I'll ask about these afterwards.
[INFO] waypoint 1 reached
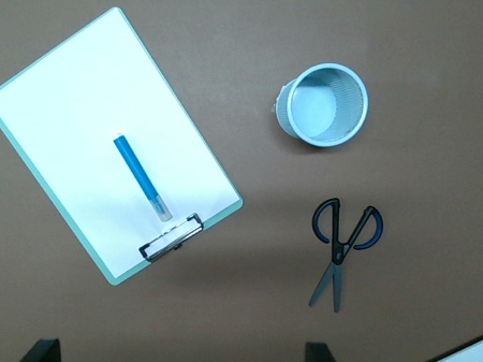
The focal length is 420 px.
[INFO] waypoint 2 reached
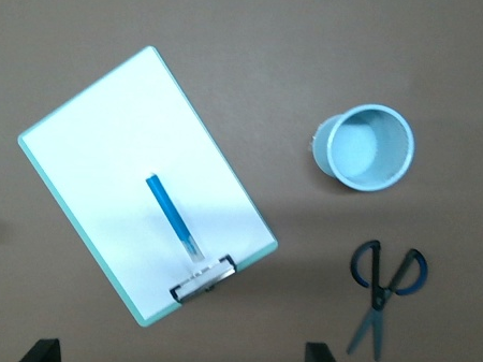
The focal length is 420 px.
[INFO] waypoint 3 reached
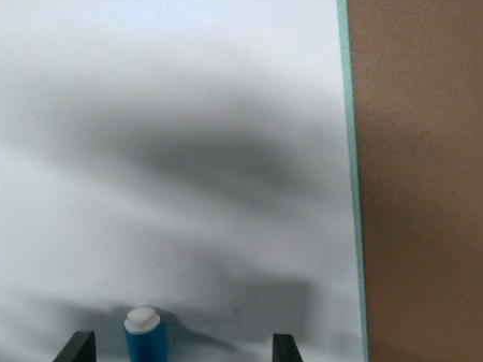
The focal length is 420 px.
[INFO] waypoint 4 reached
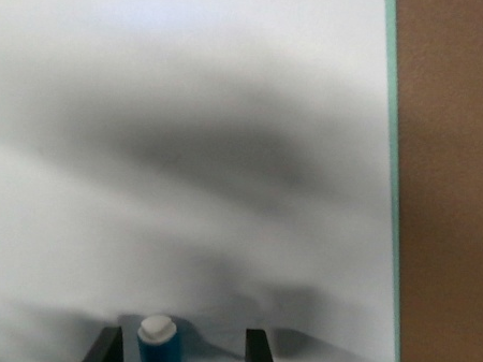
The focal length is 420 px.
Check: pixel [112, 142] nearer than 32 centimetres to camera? yes
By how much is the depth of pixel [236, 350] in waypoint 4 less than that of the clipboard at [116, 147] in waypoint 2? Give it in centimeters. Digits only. 37.3
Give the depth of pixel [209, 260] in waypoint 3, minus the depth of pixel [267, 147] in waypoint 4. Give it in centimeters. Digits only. 2.3
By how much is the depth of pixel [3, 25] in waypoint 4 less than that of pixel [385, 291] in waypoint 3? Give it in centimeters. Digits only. 3.9
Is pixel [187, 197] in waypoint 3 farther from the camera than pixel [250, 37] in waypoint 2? no
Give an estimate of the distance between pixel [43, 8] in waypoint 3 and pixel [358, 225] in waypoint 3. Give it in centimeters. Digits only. 14.9
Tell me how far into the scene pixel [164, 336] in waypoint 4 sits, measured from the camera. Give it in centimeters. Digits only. 15.4
